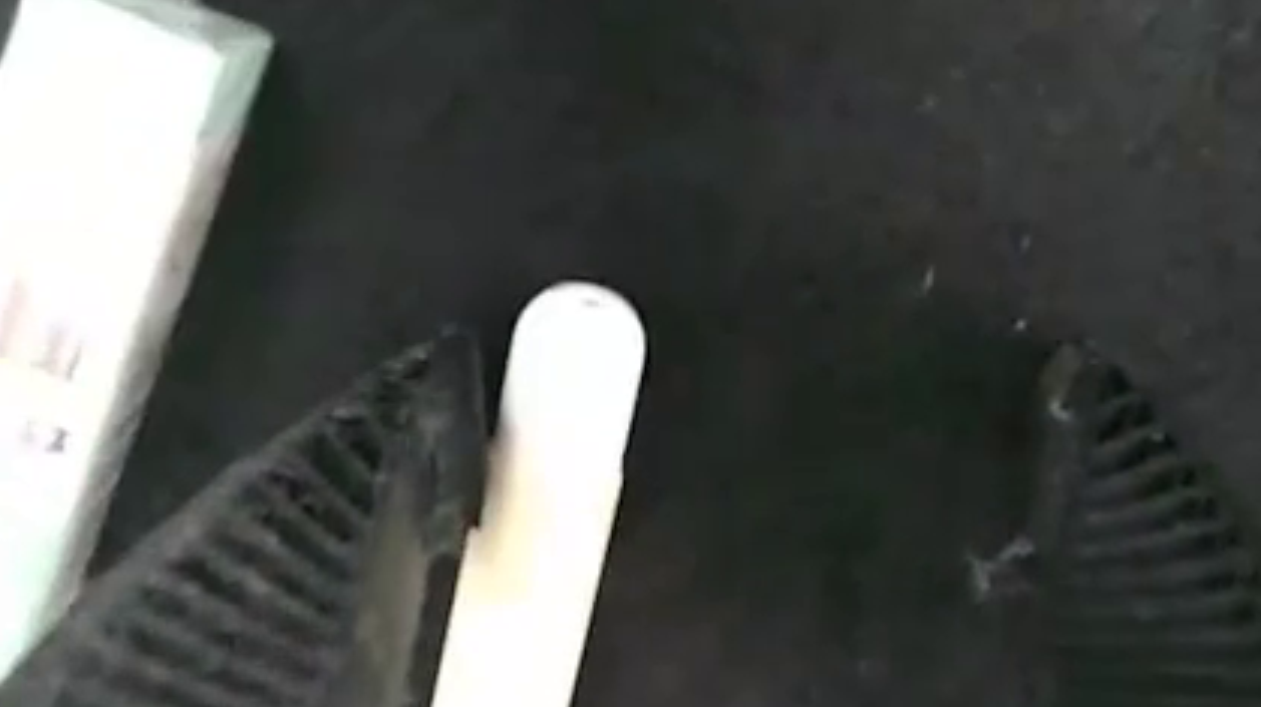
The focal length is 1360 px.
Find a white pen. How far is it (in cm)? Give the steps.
Position in the image: (540, 549)
Edges: (453, 606), (583, 641)
Span in the image = sqrt((583 - 453)^2 + (641 - 606)^2) = 135 px
True span ≈ 1.3 cm
Distance from the camera = focal length * true span / span in the image = 1360 * 1.3 / 135 = 13.1 cm
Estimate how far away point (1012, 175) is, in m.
0.119
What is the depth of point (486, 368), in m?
0.126
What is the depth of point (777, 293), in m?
0.123
